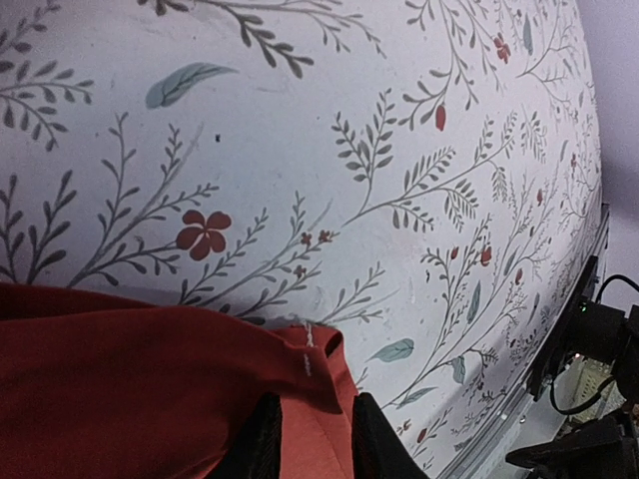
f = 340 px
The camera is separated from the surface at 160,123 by 0.073 metres.
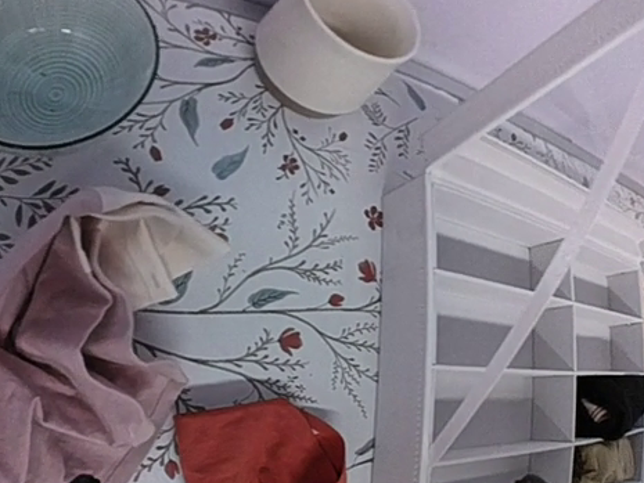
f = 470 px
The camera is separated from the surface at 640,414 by 0.370 metres.
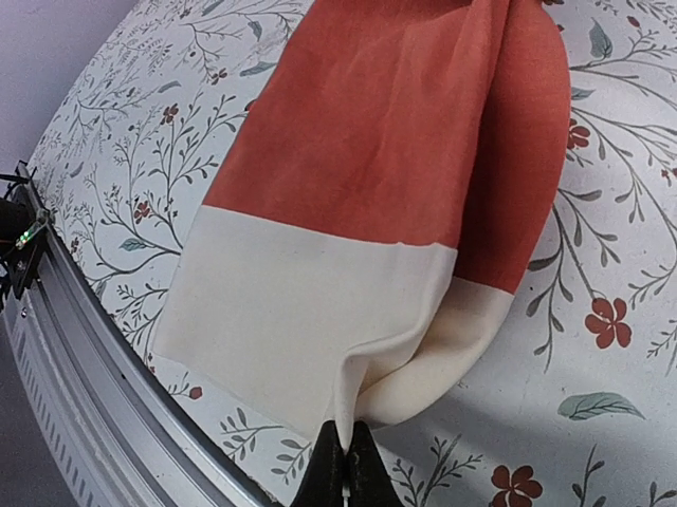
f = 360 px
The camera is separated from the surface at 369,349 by 0.106 metres.
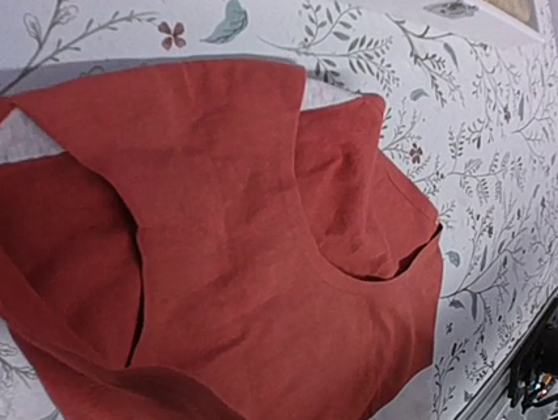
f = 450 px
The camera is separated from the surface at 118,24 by 0.144 metres.
